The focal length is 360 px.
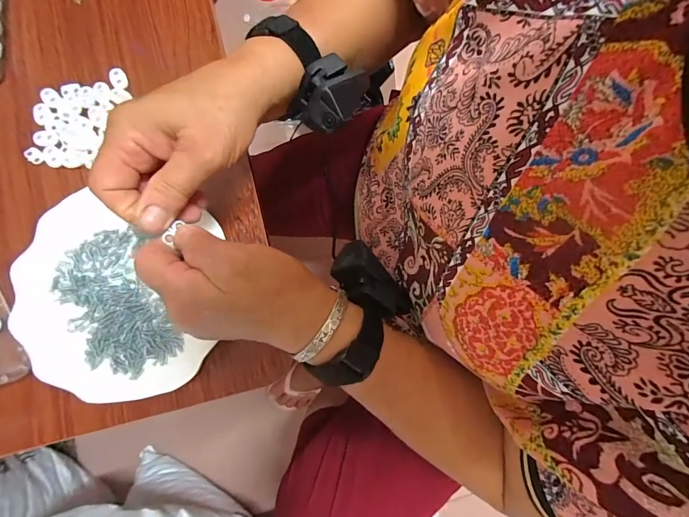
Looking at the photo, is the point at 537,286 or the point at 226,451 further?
the point at 226,451

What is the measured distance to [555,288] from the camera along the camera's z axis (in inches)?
6.68

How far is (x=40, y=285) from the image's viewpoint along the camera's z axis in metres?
0.314

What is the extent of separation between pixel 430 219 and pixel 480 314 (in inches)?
2.58

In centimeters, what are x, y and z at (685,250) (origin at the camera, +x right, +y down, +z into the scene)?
(12.5, -0.3, 13.3)

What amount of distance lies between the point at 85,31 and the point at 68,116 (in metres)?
0.101

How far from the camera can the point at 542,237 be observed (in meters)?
0.176

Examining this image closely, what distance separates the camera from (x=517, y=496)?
0.818 feet

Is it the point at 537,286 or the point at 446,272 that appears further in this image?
the point at 446,272

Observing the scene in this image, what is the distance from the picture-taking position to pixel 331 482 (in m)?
0.412

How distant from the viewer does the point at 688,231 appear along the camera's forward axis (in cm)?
13.2

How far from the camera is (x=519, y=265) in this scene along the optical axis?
7.23 inches

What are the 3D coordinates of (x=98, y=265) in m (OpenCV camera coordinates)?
(-0.223, 0.006, 0.326)

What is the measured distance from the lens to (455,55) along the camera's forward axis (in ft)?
0.662

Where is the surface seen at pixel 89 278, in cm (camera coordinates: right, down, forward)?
(-22.9, 1.8, 32.4)

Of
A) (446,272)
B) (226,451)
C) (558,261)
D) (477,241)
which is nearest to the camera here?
(558,261)

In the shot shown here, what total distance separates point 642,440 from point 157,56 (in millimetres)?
483

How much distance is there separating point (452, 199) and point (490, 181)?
0.086ft

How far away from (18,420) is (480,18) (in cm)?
45.9

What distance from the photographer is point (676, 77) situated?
12.8 cm

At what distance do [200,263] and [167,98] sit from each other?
96 millimetres

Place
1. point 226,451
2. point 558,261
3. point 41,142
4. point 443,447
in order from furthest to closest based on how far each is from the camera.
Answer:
point 226,451 > point 41,142 > point 443,447 > point 558,261

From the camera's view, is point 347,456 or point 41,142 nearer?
point 41,142
